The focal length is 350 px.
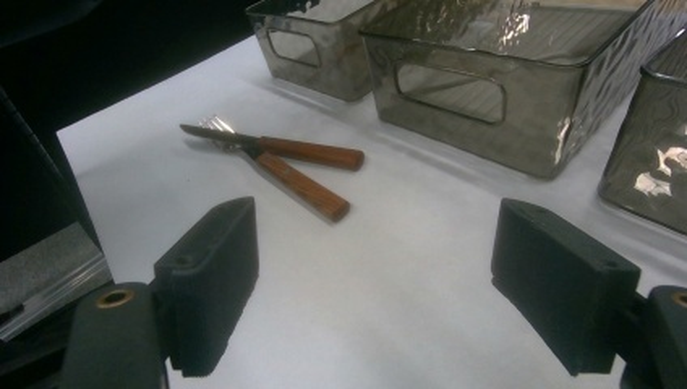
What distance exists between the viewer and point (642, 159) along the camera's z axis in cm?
16.6

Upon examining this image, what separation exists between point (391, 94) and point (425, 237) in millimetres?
121

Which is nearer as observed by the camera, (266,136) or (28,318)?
(266,136)

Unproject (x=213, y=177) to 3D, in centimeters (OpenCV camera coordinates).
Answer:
(-11.2, -1.5, 30.3)

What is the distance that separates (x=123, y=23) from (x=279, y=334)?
108.6 centimetres

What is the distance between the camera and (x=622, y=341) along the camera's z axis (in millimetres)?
66

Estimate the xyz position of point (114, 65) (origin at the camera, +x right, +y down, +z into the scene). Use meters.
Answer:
(-0.646, -0.364, 0.988)

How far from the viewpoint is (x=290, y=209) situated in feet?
0.83

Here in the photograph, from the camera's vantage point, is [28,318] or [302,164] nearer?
[302,164]

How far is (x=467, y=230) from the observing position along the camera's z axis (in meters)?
0.21

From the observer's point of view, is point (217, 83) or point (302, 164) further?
point (217, 83)

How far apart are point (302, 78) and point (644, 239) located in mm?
312

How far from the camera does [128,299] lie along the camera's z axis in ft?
0.20

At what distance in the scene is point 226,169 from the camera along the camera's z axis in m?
0.31

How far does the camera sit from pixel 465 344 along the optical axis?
0.16 meters

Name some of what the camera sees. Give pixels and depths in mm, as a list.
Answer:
- wooden-handled knife (308, 151): 280 mm

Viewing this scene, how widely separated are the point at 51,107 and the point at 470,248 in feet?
4.00

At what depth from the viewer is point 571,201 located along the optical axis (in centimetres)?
20.3
